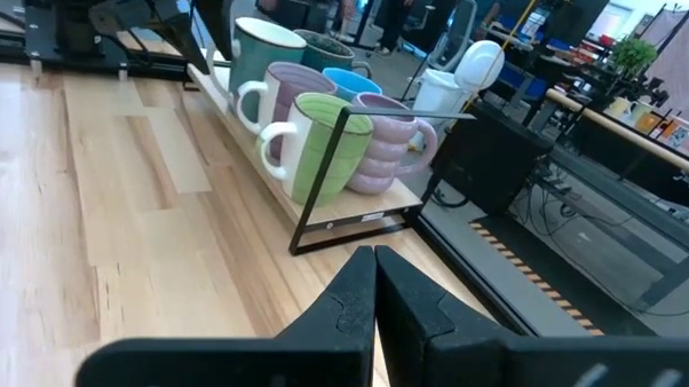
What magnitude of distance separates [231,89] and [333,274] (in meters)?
0.29

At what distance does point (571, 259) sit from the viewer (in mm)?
2408

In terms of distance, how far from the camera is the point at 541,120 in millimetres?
2684

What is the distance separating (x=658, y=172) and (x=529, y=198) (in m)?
0.86

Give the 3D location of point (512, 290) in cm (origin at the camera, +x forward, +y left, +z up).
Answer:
(193.0, -87.9, -50.7)

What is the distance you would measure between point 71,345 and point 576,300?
7.819ft

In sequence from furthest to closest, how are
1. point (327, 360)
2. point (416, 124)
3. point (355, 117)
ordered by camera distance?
1. point (416, 124)
2. point (355, 117)
3. point (327, 360)

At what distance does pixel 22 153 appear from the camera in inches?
15.37

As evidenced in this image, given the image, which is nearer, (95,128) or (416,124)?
(416,124)

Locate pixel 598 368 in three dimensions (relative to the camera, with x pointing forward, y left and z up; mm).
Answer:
(35, -24, -17)

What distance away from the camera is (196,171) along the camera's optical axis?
1.539 ft

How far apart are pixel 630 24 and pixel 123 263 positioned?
3.90 m

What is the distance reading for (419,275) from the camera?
0.277 feet

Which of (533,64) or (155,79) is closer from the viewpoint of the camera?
(155,79)

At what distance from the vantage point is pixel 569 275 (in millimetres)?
2254

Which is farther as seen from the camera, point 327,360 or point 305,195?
point 305,195

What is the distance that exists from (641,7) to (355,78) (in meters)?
3.58

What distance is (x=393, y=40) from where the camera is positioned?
454.1cm

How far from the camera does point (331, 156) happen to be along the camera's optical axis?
341 millimetres

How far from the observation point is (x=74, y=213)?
1.160ft

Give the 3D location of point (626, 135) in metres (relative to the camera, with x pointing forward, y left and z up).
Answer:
(2.190, -1.685, 0.345)

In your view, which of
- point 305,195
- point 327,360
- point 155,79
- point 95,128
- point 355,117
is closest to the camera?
point 327,360

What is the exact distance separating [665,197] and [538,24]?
149.8cm
